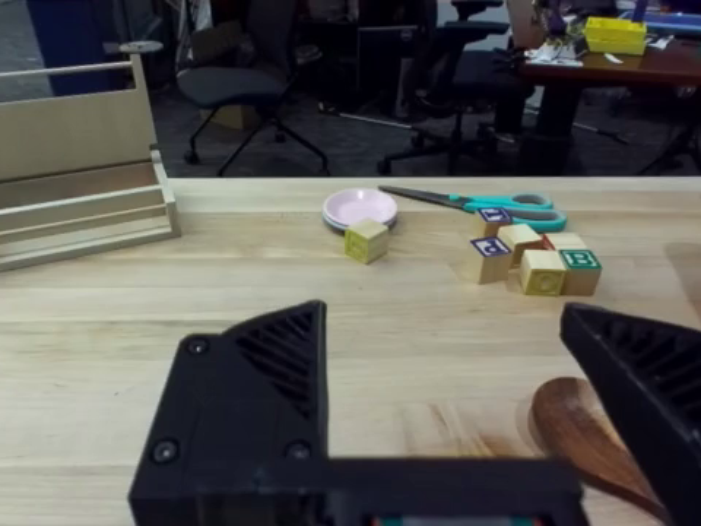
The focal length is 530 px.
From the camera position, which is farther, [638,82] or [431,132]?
[431,132]

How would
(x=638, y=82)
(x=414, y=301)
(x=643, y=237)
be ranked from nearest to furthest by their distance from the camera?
(x=414, y=301) → (x=643, y=237) → (x=638, y=82)

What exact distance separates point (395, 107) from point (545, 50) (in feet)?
5.793

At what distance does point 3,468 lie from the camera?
0.324m

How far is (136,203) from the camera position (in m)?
0.544

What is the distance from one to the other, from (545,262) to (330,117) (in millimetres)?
2905

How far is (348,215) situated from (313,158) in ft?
7.387

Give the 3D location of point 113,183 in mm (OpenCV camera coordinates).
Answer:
(-269, -90, 592)

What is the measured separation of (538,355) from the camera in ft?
1.382

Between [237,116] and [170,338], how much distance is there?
9.199ft

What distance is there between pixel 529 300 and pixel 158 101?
3.410 m

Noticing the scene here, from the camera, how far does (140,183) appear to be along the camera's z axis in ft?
1.985

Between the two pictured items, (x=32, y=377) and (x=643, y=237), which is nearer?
(x=32, y=377)

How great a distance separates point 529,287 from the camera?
0.477 meters

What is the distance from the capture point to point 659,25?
1777 millimetres

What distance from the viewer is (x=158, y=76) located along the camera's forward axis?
11.874ft

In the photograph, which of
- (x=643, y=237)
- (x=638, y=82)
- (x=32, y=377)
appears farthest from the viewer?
(x=638, y=82)

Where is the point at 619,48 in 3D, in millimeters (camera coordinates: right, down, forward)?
(779, -619, 1580)

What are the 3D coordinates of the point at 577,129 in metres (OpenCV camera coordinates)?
(1.328, -0.782, 3.183)

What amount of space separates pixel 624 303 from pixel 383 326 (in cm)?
21.7

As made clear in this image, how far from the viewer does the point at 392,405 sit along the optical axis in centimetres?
37.6

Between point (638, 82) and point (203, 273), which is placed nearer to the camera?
point (203, 273)

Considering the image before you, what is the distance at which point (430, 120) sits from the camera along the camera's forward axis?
3.133 m
